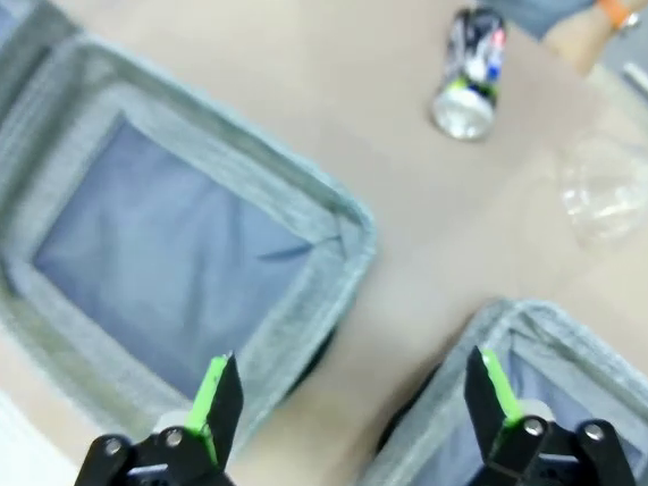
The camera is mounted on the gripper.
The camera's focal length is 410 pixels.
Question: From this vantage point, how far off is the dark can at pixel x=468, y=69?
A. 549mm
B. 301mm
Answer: B

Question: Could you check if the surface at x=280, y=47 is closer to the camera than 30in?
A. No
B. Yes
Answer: B

